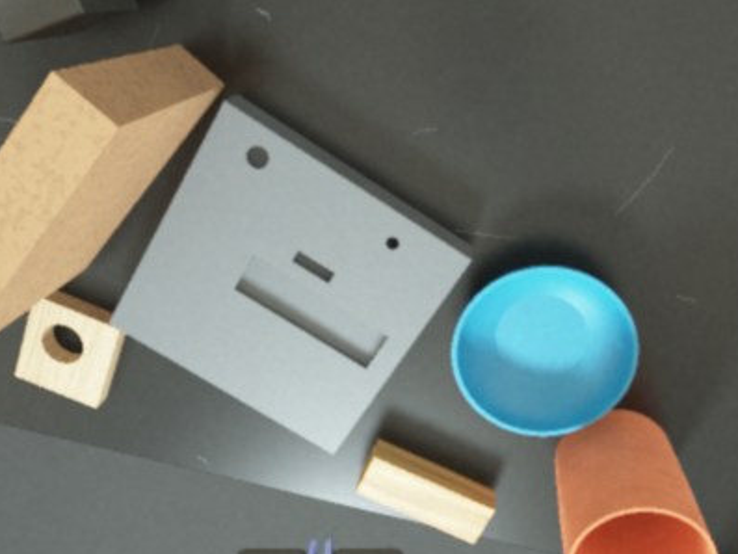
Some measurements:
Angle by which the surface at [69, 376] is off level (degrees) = 0
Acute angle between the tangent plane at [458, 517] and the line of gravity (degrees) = 90
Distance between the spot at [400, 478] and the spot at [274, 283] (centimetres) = 15.2
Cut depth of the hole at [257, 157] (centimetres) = 0.9
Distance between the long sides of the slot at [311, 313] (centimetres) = 2.6
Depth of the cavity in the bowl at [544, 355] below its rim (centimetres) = 2.7
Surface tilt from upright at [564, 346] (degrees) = 90
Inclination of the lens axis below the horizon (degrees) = 69
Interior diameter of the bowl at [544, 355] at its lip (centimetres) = 10.4
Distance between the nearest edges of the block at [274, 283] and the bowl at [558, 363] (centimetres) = 1.3
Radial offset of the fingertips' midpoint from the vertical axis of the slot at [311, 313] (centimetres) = 14.5
